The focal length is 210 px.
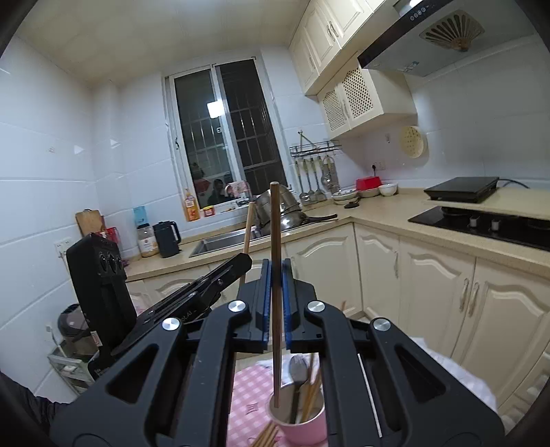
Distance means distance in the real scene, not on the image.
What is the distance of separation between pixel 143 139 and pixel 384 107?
176.0 centimetres

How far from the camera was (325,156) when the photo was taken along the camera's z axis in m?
1.735

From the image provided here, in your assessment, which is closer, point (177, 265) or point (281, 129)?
point (177, 265)

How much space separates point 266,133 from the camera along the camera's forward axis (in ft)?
5.669

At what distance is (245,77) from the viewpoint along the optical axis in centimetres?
163.8

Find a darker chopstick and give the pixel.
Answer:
(274, 219)

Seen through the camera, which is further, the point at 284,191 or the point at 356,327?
the point at 284,191

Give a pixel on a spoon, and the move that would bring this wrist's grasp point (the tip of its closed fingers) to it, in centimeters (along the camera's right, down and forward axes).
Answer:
(297, 370), offset (2.7, 18.0, 10.1)

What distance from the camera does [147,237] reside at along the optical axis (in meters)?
1.389

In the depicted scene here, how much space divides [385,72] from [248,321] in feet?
4.687

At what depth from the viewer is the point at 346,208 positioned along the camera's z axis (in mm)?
1420

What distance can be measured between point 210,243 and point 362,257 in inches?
39.44

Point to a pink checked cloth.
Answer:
[248, 389]

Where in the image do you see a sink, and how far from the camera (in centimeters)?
(220, 240), 144.5 centimeters

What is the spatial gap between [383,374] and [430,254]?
2.674 ft

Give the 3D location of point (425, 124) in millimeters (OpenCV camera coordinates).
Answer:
(923, -540, 1004)

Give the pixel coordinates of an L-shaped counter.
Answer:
(378, 209)

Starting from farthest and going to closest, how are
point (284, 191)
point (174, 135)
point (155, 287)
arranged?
point (174, 135)
point (284, 191)
point (155, 287)

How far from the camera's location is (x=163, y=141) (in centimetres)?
147.1

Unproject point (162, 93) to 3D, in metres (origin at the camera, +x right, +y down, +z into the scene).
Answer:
(-0.988, -1.020, 1.433)

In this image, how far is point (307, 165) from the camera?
1.715 meters

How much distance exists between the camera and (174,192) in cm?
153.4

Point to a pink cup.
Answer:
(309, 430)
